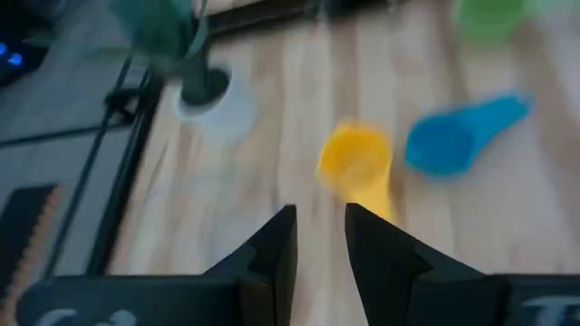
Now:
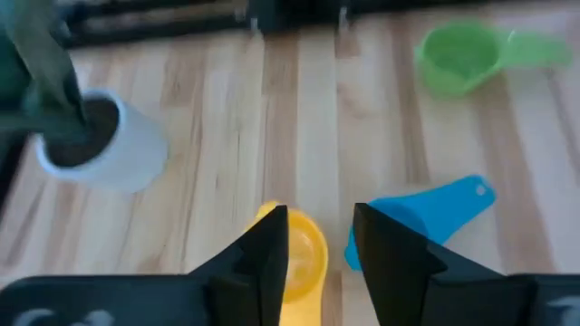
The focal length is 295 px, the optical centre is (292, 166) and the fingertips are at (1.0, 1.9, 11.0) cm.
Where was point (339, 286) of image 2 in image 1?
[400, 192]
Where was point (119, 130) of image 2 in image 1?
[227, 90]
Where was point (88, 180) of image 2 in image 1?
[206, 124]
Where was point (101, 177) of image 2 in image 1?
[215, 122]
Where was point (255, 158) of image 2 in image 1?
[326, 106]
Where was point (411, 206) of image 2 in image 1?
[457, 119]
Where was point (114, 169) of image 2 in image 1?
[221, 120]
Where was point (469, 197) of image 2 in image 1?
[507, 109]
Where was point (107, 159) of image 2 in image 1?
[216, 112]
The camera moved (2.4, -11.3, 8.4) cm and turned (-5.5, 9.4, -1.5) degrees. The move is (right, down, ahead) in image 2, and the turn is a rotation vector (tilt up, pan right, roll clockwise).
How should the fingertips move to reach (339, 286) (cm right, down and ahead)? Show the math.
Match in image 1: (400, 192)
Lens distortion: small
Corrected for the turn = (400, 192) rotated by (5.5, -9.4, 1.5) degrees = (347, 165)
Shift in y = 165 − 286 = -121 px
Pixels from centre = 165 − 166 = -1 px
Depth = (focal length × move down − pixels from centre × move ahead) / shift = (295 × (-11.3) − (-1) × 8.4) / (-121) = (-3333.5 − (-8.4)) / (-121) = -3325.1 / (-121) = 27.5 cm
Right of the camera ≈ 4.3 cm
Down from the camera ≈ 11.3 cm
Offset = (right, down, depth) − fingertips = (4.3, 11.3, 27.5) − (1.0, 1.9, 11.0) = (3.3, 9.4, 16.5) cm
Would closing now pinch that exact spot? no
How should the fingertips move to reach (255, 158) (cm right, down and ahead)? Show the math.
Match in image 1: (326, 106)
Lens distortion: small
Corrected for the turn = (326, 106) rotated by (5.5, -9.4, 1.5) degrees = (280, 77)
Shift in y = 77 − 158 = -81 px
Pixels from centre = 77 − 166 = -89 px
Depth = (focal length × move down − pixels from centre × move ahead) / shift = (295 × (-11.3) − (-89) × 8.4) / (-81) = (-3333.5 − (-747.6)) / (-81) = -2585.9 / (-81) = 31.9 cm
Right of the camera = (x − centre x) × depth / focal length = (255 − 292) × 31.9 / 295 = -4.0 cm
Down from the camera = (y − centre y) × depth / focal length = (158 − 166) × 31.9 / 295 = -0.9 cm
Offset = (right, down, depth) − fingertips = (-4.0, -0.9, 31.9) − (1.0, 1.9, 11.0) = (-5.0, -2.8, 20.9) cm
Would closing now pinch that exact spot? no
